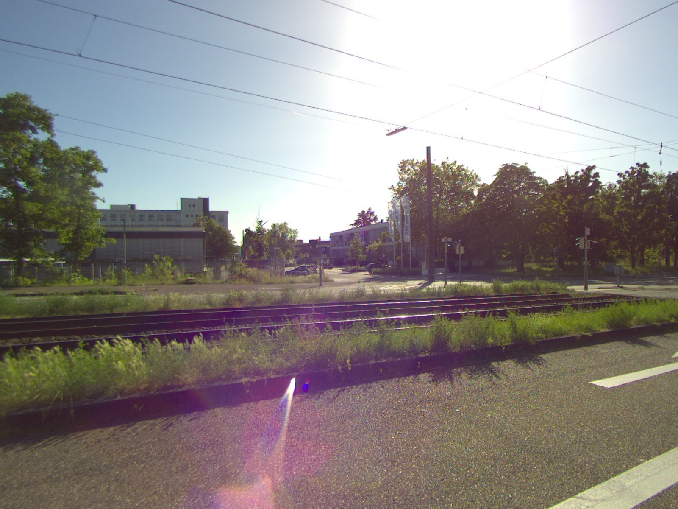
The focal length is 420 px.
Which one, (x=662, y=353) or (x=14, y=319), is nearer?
(x=662, y=353)

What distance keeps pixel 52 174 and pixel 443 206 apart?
158 ft

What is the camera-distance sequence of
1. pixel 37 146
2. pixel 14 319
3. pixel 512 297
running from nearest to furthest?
1. pixel 14 319
2. pixel 512 297
3. pixel 37 146

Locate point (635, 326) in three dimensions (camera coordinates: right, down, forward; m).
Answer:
(6.15, 1.44, 8.47)

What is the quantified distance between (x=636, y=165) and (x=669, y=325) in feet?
178

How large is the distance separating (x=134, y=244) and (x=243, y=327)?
40135 mm

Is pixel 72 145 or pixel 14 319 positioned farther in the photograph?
pixel 72 145

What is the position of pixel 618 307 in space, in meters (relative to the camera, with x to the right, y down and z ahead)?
(5.77, 1.05, 8.44)

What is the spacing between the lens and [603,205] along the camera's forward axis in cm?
4767

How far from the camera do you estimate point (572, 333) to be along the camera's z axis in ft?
24.3

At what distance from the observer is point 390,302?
1402 cm

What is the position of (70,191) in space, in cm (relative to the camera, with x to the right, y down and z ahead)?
(-1513, -340, 2398)

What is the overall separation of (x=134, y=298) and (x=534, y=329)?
10.1 metres

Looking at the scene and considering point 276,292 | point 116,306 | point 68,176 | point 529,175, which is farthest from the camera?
point 529,175

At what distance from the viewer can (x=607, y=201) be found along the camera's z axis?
4734 centimetres

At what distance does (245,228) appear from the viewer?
3368 cm

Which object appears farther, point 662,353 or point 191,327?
point 191,327

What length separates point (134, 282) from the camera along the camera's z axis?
2250cm

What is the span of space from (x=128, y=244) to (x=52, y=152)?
20473 millimetres

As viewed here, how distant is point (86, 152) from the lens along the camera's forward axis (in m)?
25.2

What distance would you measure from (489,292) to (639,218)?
153ft

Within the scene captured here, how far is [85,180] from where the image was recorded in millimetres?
24845

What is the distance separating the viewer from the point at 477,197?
171 ft
